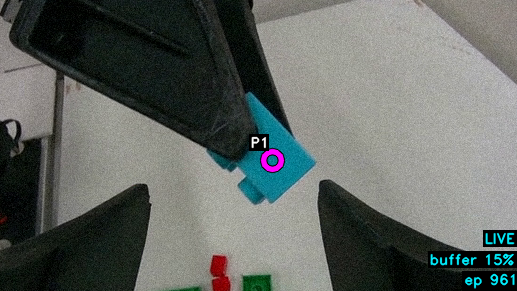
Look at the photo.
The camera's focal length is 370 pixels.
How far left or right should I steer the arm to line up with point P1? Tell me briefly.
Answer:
Taken left-right from the claw, point P1 is located 13 mm right.
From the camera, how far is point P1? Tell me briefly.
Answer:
The z-distance from the camera to point P1 is 120 mm.
